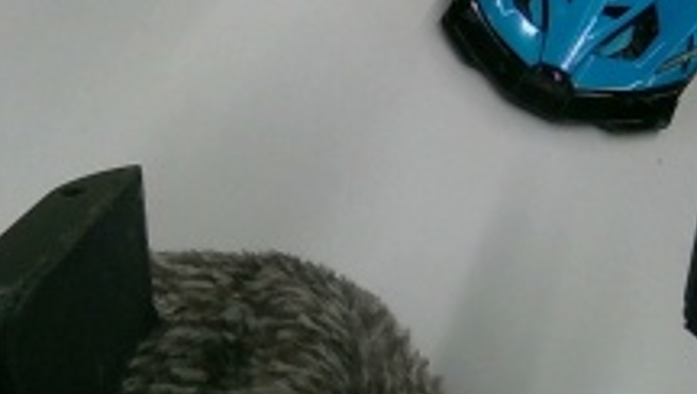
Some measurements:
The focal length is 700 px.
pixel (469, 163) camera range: 179 mm
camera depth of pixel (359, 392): 105 mm
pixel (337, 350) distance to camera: 108 mm
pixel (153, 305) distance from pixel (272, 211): 58 mm
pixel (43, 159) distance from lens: 169 mm
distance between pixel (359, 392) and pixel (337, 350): 7 mm
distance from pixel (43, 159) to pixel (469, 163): 105 mm
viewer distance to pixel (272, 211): 168 mm
